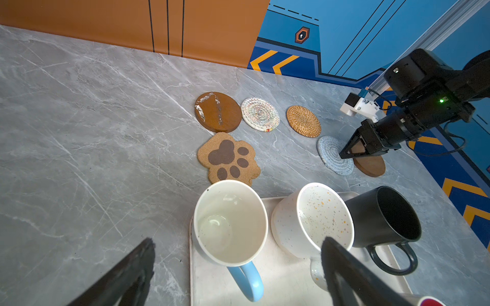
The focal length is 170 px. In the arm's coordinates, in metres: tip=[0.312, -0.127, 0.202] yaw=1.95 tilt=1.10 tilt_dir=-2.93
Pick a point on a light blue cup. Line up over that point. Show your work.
Light blue cup: pixel (230, 222)
Going straight down, the gripper lands at: (208, 262)
Offset right in the image ≈ 0.045 m
Offset up in the image ≈ 0.056 m
Image right, in the arm's axes = (cos(yaw), sin(yaw)) = (cos(1.95), sin(1.95)) = (-0.370, 0.929)
Image up, in the arm's axes = (-sin(yaw), cos(yaw)) = (-0.929, -0.370)
Move = offset right · image right + offset up · image up = 0.045 · (-0.370, 0.929) + 0.056 · (-0.929, -0.370) = (-0.069, 0.021) m
New position = tip + move = (0.312, -0.127) + (-0.069, 0.021) = (0.243, -0.106) m
Length of the move = √((-0.069)² + 0.021²) = 0.072 m
Lined up before the move (within 0.02 m)? 0.072 ≥ 0.02, so no
